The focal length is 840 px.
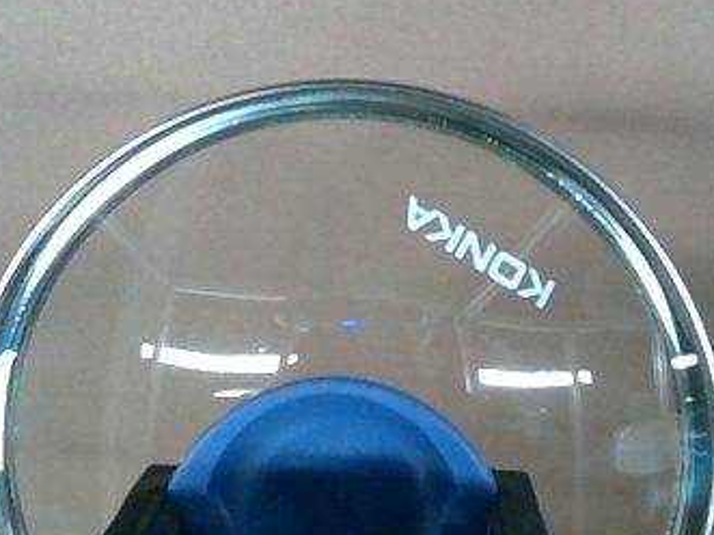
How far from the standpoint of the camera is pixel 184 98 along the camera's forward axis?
377mm

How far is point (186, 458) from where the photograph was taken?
144mm

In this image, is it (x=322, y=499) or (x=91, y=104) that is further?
(x=91, y=104)

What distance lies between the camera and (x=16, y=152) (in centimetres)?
39.1

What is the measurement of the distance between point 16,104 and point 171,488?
0.962 feet

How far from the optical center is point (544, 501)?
0.29 metres

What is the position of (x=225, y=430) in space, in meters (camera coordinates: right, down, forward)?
(-0.022, 0.028, 0.145)

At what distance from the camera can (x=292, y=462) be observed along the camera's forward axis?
14.7cm

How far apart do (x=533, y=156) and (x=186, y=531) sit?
0.347ft

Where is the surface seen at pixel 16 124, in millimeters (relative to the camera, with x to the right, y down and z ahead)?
(-157, -66, 387)

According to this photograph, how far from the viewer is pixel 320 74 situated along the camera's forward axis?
14.53 inches

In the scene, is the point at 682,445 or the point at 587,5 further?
the point at 587,5

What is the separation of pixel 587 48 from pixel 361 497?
26.8 cm

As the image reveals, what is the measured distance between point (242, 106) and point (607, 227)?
86 millimetres

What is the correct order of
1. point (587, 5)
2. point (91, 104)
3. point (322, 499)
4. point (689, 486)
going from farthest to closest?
point (91, 104), point (587, 5), point (689, 486), point (322, 499)

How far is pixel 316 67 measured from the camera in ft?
1.21

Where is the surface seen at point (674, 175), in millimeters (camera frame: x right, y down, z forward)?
(143, -41, 368)

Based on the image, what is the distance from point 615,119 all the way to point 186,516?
0.928 feet

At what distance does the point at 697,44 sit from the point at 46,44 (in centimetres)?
28.8

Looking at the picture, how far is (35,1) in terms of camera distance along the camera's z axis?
0.37m

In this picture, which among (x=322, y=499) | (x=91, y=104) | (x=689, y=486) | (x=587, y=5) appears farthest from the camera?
(x=91, y=104)

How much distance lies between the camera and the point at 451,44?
36.0cm
